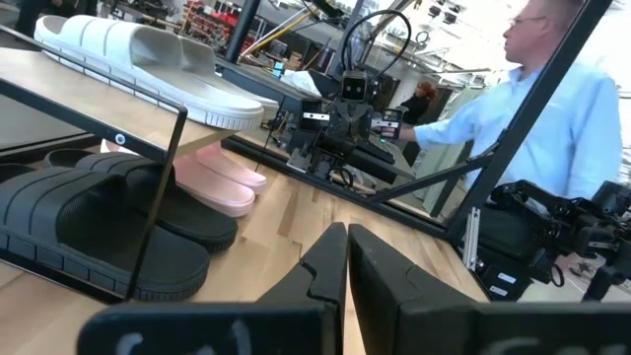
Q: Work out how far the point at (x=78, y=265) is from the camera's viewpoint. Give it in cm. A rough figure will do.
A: Roughly 30 centimetres
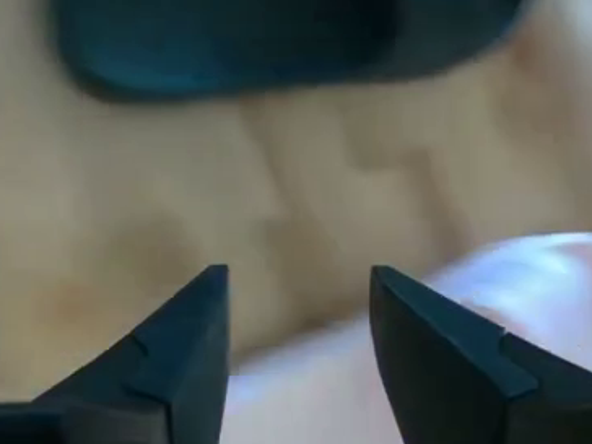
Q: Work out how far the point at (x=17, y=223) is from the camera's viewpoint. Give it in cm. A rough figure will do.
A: Roughly 20 centimetres
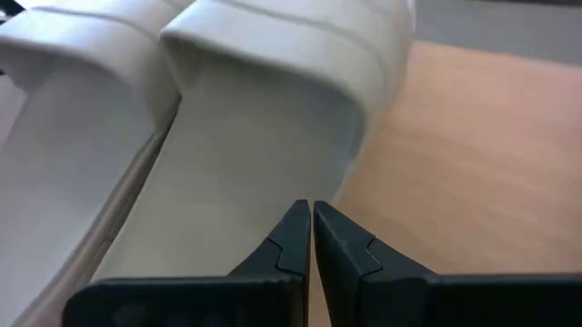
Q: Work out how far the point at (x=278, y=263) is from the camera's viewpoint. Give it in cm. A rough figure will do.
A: Roughly 6 centimetres
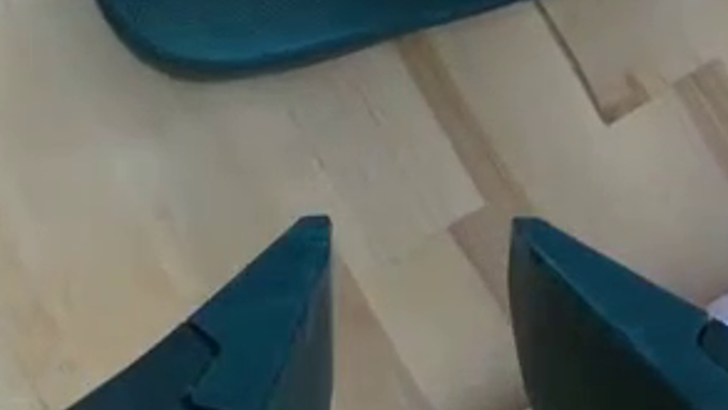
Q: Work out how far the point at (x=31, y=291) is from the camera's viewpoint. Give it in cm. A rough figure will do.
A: Roughly 22 centimetres
